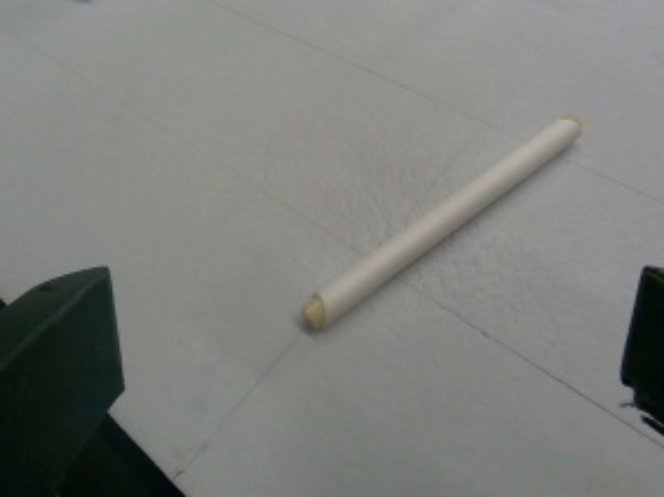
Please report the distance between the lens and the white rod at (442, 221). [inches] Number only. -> 8.1
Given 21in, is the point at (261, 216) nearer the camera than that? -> Yes
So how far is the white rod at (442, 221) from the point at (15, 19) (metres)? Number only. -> 0.312
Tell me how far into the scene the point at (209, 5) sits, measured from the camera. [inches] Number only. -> 12.4
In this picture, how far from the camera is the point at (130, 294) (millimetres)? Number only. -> 212
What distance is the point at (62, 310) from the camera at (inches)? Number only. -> 2.8
